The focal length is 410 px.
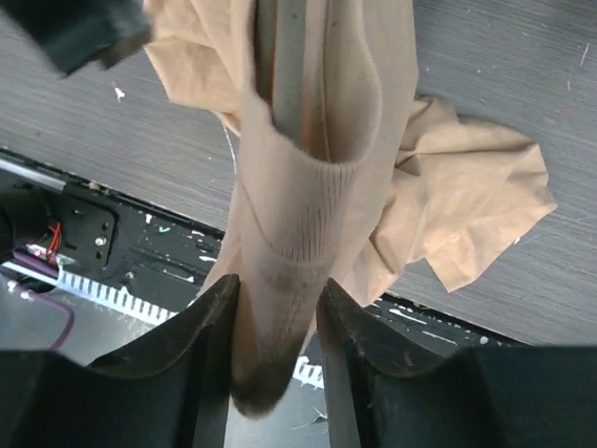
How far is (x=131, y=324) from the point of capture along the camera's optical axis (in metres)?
0.475

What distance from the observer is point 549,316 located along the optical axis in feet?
1.386

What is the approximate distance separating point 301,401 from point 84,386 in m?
0.473

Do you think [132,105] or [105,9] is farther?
[132,105]

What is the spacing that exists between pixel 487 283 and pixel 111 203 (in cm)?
40.6

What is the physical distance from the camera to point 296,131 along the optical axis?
0.119 meters

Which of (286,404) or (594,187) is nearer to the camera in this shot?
(594,187)

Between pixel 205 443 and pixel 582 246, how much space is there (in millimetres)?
432

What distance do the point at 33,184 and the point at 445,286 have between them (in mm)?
456

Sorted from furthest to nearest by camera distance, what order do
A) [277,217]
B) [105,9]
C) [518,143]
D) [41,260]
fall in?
[41,260] > [518,143] > [277,217] > [105,9]

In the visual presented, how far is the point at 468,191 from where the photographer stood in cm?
36.3

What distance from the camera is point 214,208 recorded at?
1.427 feet

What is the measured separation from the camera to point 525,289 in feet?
1.374

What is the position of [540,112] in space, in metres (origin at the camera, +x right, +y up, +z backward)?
(0.219, 0.100, -0.381)

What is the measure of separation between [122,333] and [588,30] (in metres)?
0.556

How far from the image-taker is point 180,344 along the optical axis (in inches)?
3.30

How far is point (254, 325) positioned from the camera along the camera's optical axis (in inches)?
5.13

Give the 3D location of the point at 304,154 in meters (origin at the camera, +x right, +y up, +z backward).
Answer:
(0.002, 0.018, -0.111)

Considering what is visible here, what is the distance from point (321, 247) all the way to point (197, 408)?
0.190ft

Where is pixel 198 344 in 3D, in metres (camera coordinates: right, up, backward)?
(-0.021, -0.026, -0.086)

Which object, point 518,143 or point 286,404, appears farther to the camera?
point 286,404

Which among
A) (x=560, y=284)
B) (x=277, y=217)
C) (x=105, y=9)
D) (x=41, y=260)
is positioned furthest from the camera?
(x=41, y=260)

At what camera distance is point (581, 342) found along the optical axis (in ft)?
1.395
